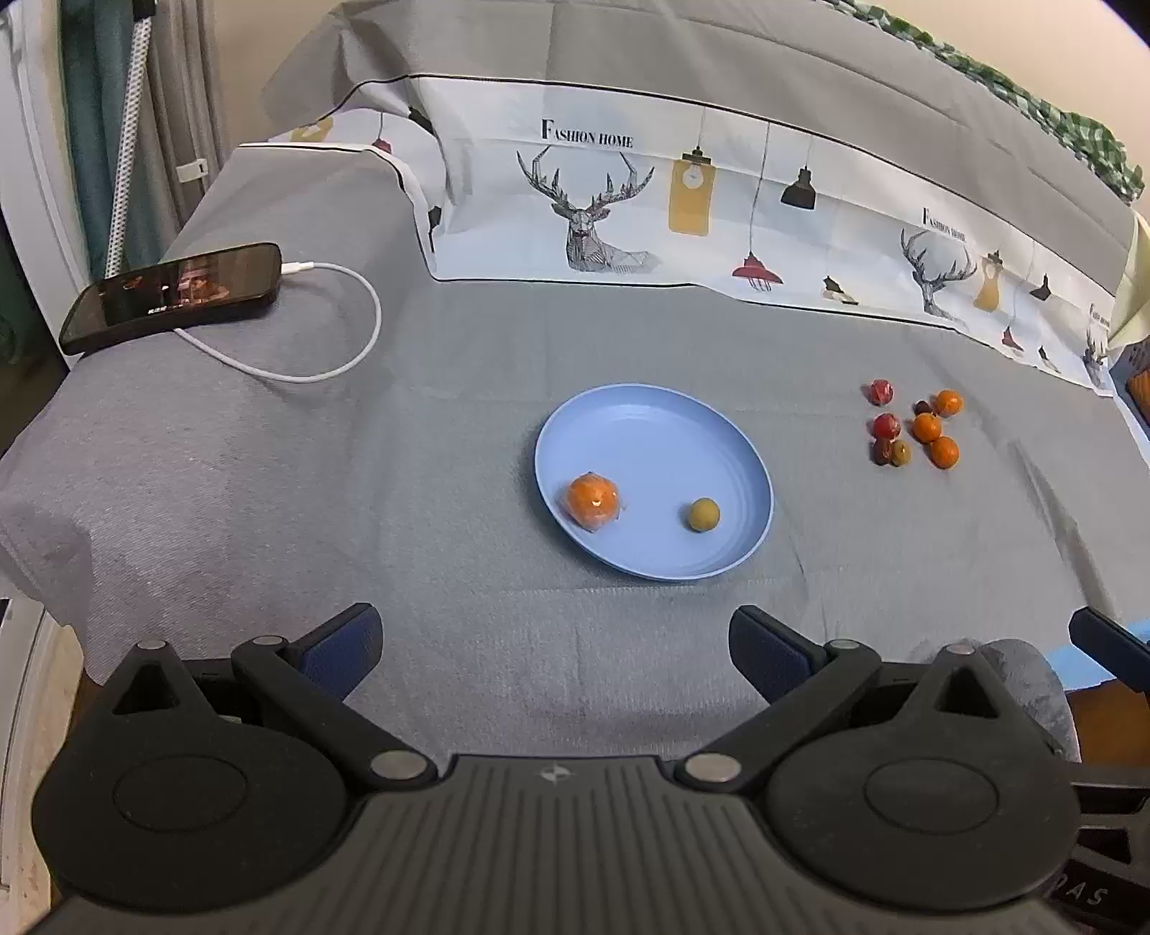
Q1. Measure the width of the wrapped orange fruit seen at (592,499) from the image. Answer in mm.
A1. approx. 41 mm

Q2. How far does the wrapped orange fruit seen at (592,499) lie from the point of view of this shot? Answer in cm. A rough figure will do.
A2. approx. 39 cm

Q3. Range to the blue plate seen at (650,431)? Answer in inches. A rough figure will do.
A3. approx. 19 in

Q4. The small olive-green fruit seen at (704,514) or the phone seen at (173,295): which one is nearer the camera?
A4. the phone

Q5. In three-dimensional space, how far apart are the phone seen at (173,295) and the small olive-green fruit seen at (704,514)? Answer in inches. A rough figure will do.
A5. approx. 16 in

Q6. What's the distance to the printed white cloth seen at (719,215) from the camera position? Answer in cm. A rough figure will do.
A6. approx. 68 cm

